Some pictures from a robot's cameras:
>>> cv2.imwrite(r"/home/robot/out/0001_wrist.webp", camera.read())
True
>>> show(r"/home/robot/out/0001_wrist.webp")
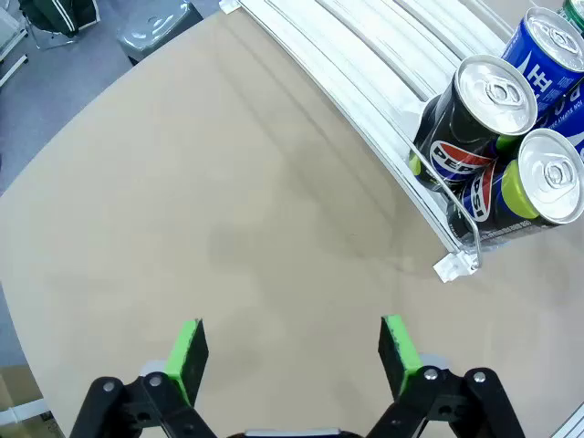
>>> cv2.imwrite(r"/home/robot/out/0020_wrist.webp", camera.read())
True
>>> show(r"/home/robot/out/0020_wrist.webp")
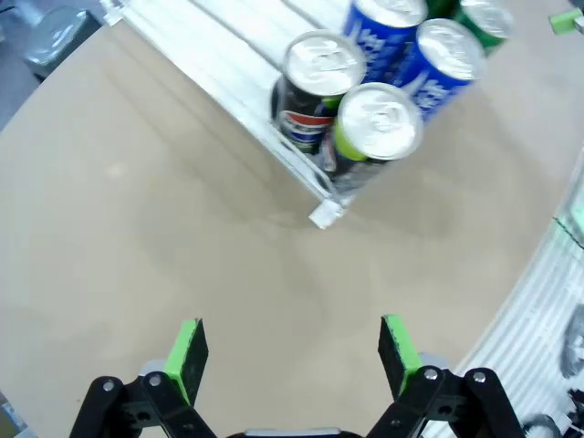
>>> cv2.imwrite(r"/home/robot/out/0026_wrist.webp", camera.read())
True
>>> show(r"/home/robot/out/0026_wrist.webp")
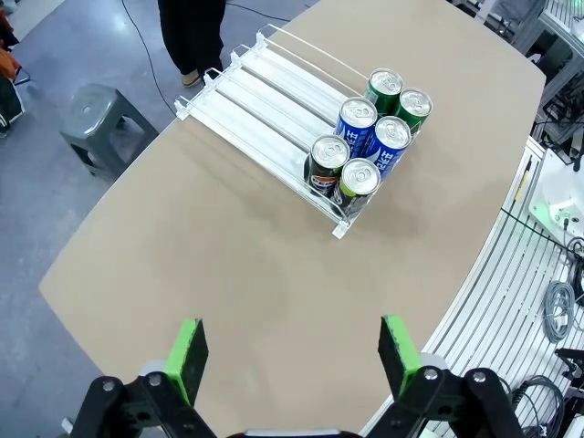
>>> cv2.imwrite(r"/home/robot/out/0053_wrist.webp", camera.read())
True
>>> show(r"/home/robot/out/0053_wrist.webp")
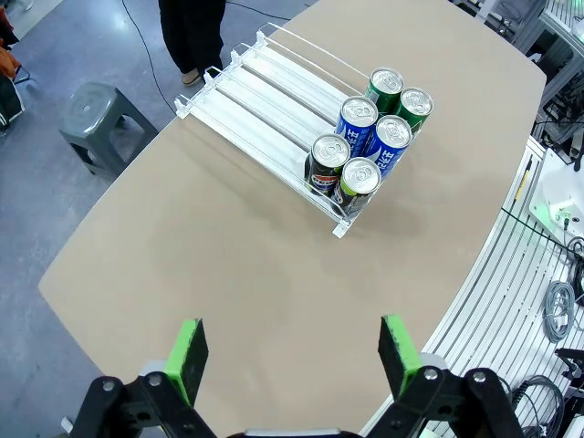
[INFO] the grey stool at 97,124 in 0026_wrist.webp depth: 109.8 cm
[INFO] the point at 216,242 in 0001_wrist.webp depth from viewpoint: 27.4 cm
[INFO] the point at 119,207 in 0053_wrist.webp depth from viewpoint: 52.4 cm
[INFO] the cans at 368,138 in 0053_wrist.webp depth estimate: 45.2 cm
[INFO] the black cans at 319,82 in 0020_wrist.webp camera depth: 19.0 cm
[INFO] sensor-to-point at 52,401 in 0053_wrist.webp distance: 113.8 cm
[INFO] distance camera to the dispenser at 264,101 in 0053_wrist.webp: 58.1 cm
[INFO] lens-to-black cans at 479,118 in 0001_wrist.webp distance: 13.9 cm
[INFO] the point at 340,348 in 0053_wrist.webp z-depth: 47.7 cm
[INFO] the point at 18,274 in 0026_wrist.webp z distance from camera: 130.7 cm
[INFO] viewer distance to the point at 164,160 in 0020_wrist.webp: 30.3 cm
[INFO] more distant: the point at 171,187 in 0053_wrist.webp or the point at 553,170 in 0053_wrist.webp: The point at 553,170 in 0053_wrist.webp
